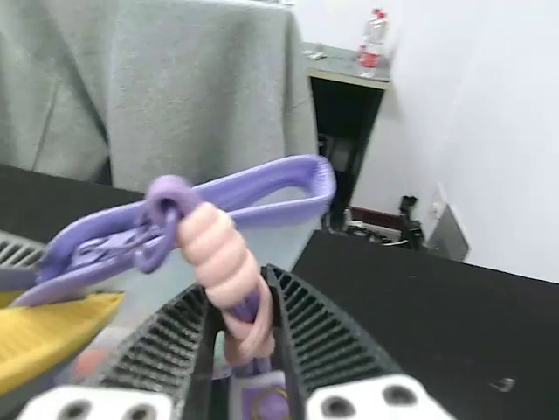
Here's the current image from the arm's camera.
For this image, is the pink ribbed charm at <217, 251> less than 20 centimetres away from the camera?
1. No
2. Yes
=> 2
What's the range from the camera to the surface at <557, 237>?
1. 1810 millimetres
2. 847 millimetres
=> 2
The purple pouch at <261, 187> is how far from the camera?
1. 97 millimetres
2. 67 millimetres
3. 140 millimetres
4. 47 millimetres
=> 3
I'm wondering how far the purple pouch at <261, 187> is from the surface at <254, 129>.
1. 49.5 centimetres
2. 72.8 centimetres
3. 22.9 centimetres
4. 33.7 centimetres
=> 1
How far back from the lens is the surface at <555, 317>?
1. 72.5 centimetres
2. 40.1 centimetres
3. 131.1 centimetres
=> 2
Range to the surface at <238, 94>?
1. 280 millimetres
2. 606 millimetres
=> 2
